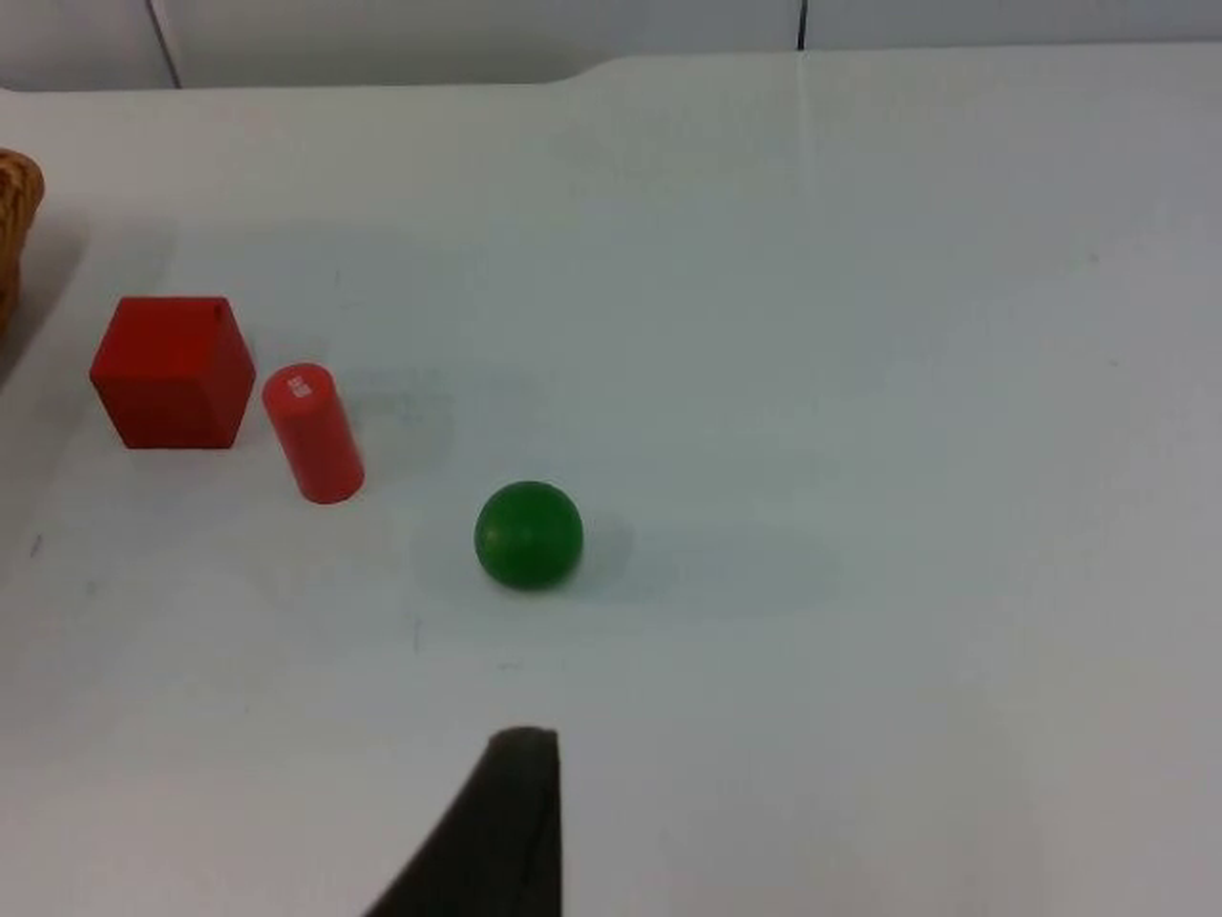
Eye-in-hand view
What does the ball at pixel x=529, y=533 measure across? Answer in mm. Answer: Close to 43 millimetres.
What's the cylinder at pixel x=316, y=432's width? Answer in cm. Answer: 2.8 centimetres
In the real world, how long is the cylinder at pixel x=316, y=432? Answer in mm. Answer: That's around 64 millimetres.
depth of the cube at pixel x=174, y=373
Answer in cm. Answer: Close to 49.1 centimetres.
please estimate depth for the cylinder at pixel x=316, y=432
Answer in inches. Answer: It's 18.5 inches away.
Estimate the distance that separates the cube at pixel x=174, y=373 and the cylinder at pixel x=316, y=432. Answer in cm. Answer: It's about 7.2 centimetres.
